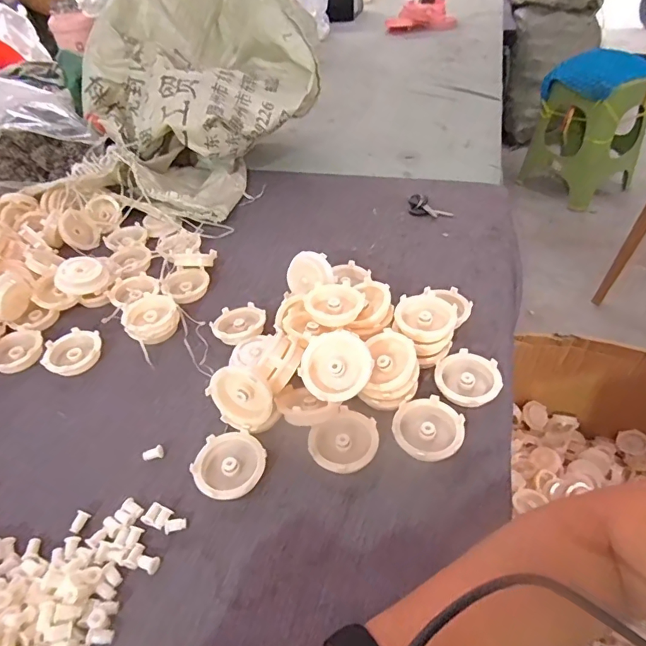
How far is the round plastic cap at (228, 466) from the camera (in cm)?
38.1
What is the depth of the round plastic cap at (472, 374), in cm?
42.8
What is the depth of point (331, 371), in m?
0.379
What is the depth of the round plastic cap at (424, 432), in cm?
39.0
